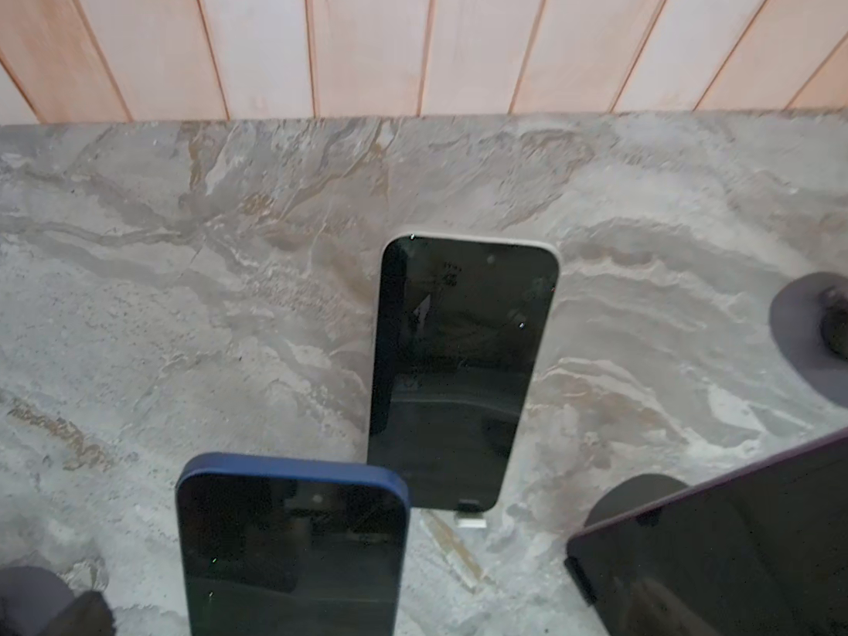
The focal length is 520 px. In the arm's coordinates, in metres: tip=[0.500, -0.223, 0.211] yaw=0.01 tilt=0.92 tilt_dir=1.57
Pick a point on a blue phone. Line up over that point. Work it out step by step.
Blue phone: pixel (291, 604)
Going straight down, the gripper lands at: (359, 609)
Gap right in the picture ≈ -0.023 m
Gap up in the picture ≈ 0.001 m
Picture right, in the arm's axes = (cos(yaw), sin(yaw)) = (cos(0.01), sin(0.01)) = (1.000, 0.010)
Picture up, in the arm's axes = (-sin(yaw), cos(yaw)) = (-0.010, 1.000)
Move = gap right × picture right + gap up × picture up = -0.023 × (1.000, 0.010) + 0.001 × (-0.010, 1.000) = (-0.023, 0.001) m
New position = tip + move = (0.500, -0.223) + (-0.023, 0.001) = (0.477, -0.222) m
Length of the move = √((-0.023)² + 0.001²) = 0.023 m
Lined up before moving (within 0.02 m)? 0.023 ≥ 0.02, so no
